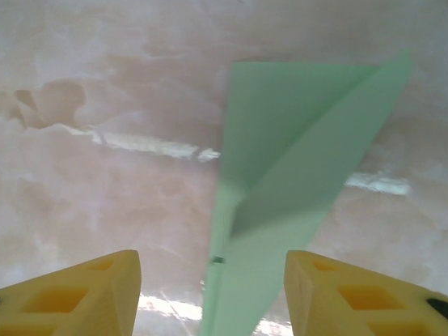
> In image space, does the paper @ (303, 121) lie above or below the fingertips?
above
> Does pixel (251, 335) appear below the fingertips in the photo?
yes
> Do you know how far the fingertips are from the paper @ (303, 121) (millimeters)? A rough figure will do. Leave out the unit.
94
